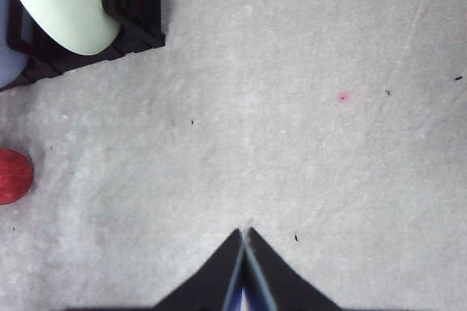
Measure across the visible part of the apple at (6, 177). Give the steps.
Actual size ~ 6.9 cm
Opposite edges: (6, 149), (6, 204)
Apparent size = 204 - 149 = 55 px
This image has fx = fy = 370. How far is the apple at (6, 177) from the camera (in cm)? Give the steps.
Distance = focal length * actual size / apparent size = 370 * 6.9 / 55 = 46.4 cm
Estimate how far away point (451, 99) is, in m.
0.29
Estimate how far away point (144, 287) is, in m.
0.39
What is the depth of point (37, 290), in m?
0.46
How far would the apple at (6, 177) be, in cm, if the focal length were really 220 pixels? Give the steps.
Distance = focal length * actual size / apparent size = 220 * 6.9 / 55 = 27.6 cm
